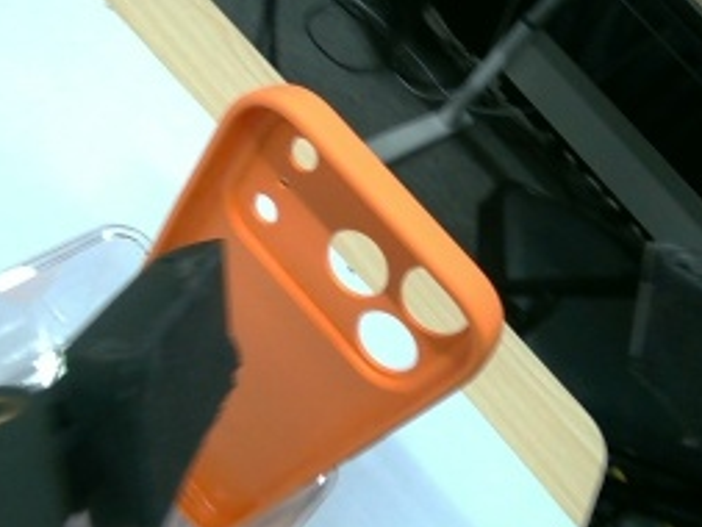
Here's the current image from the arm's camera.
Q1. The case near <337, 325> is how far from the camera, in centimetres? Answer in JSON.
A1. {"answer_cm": 14.6}

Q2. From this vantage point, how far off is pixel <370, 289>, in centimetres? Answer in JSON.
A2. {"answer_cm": 32.1}

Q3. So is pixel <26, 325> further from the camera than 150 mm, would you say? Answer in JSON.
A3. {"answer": true}

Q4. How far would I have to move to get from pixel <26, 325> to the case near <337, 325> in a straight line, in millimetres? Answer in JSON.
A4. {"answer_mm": 140}

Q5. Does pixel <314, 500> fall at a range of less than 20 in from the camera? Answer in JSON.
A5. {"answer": true}

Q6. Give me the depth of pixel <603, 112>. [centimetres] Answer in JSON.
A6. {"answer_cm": 140.2}

